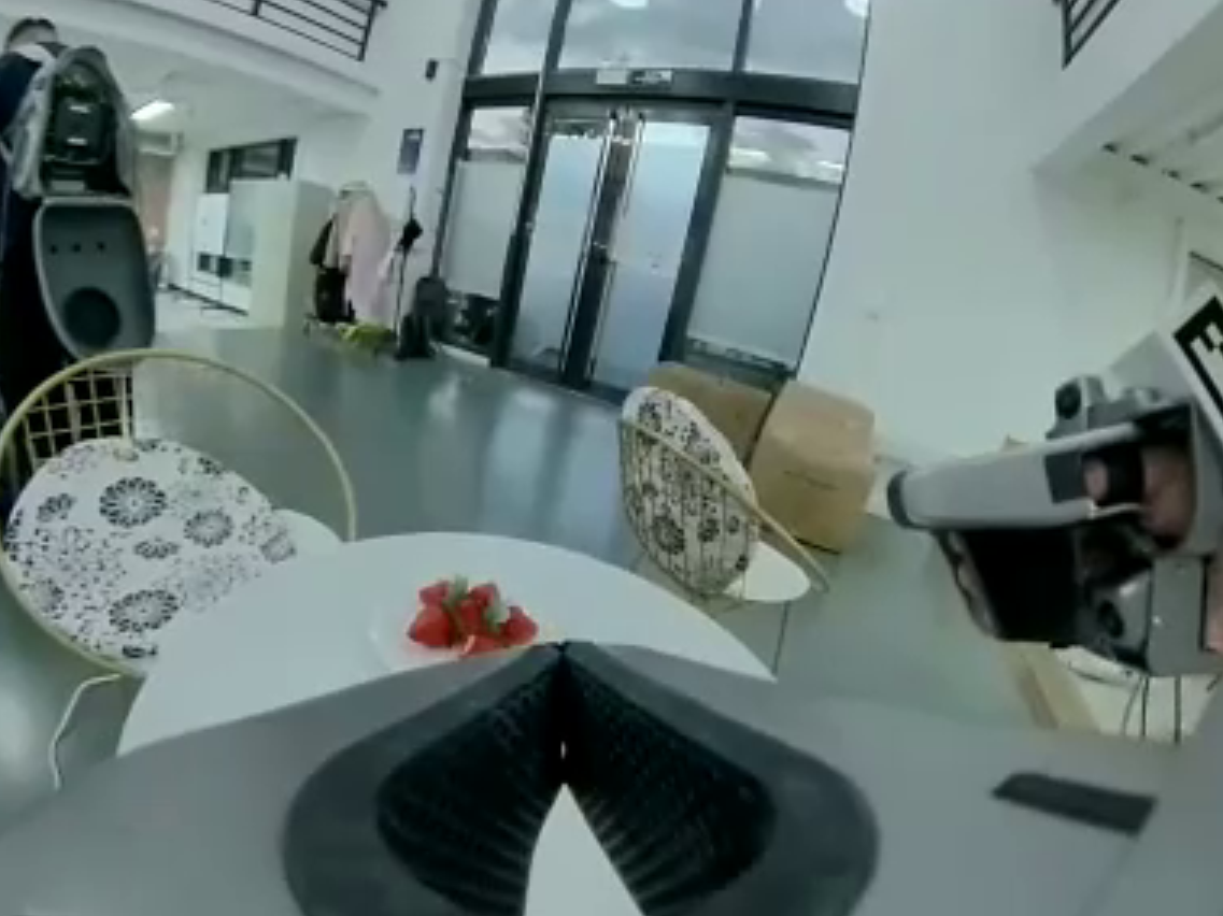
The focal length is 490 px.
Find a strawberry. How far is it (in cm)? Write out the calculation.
Position in the image: (472, 624)
Edges: (414, 616), (527, 616)
Apparent size = 527 - 414 = 113 px
Real size ≈ 9.1 cm
Depth = focal length × real size / apparent size = 490 × 9.1 / 113 = 39.5 cm
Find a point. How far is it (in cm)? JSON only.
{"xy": [553, 669], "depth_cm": 9.8}
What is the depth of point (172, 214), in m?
4.65
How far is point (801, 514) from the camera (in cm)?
220.8
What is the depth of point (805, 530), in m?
2.21
